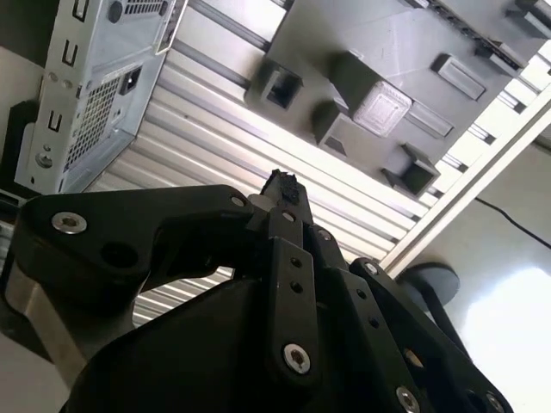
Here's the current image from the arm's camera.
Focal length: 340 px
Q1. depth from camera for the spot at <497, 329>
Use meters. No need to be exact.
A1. About 1.81 meters from the camera.

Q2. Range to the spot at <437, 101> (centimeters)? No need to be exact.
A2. Its depth is about 34 centimeters.

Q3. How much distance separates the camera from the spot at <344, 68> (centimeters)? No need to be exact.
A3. It's 30 centimeters away.

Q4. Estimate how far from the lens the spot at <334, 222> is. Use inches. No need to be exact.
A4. Somewhere near 17 inches.

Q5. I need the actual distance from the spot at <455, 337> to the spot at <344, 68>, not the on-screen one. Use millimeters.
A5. Straight line: 1532 millimeters.

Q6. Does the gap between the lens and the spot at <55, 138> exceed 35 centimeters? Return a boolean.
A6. false

